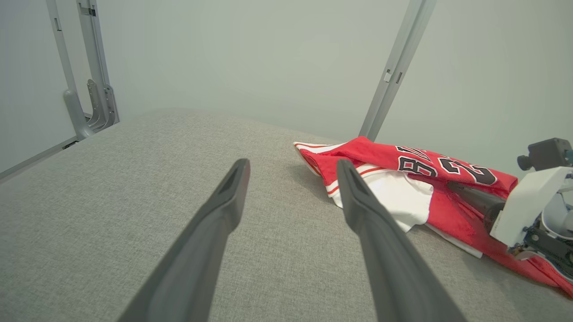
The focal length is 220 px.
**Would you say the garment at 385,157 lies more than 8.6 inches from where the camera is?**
Yep.

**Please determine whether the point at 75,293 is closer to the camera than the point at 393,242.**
Nope.

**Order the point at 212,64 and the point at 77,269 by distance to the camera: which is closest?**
The point at 77,269.

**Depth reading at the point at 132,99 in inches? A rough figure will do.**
33 inches.

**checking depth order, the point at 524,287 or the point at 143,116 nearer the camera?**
The point at 524,287.

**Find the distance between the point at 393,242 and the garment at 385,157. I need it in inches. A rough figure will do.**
11 inches.

